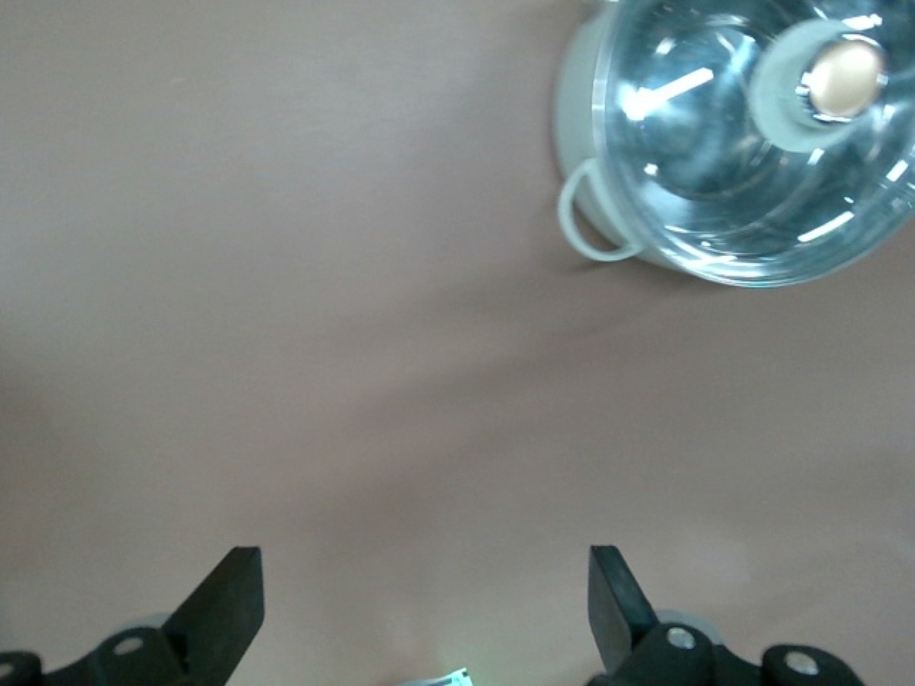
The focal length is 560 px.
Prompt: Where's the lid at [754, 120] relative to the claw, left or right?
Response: right

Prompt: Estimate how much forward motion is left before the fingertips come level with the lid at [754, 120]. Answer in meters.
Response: 0.190

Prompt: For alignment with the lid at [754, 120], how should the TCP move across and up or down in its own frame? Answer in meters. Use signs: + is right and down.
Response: 0.189, -0.186

